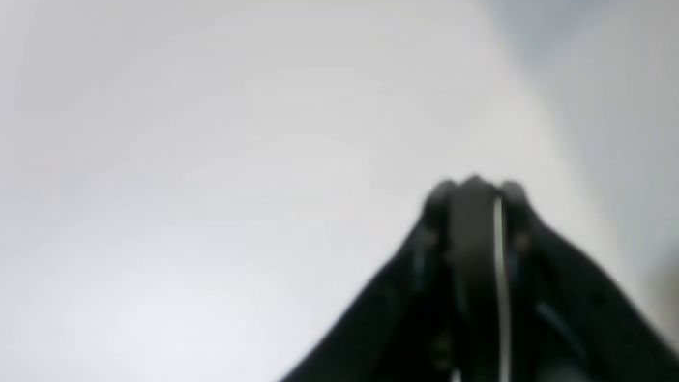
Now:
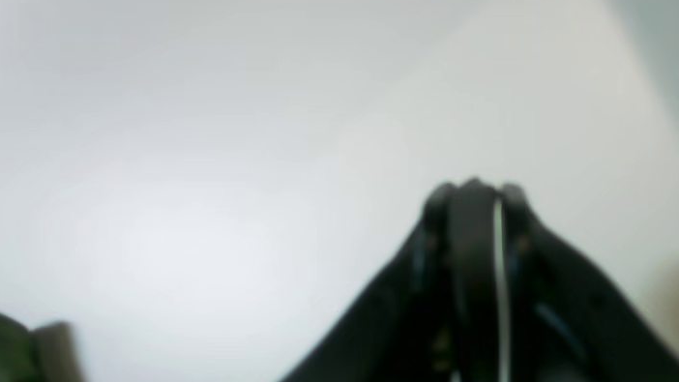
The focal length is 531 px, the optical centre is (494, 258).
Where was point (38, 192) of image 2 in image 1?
out of view
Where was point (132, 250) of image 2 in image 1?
out of view
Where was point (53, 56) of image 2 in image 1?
[22, 240]
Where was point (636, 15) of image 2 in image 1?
[604, 188]
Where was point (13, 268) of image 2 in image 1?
out of view
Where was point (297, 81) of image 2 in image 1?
[265, 263]
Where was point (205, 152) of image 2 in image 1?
[173, 339]
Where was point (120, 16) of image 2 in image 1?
[88, 198]
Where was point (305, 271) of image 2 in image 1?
out of view
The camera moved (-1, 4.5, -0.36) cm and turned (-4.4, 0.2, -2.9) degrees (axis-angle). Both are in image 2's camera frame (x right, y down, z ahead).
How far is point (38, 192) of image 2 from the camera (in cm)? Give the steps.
Match in image 1: out of view, so can't triangulate
Estimated depth ≈ 18.7 cm
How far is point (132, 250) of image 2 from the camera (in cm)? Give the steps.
Match in image 1: out of view, so can't triangulate
Estimated depth ≈ 18.0 cm
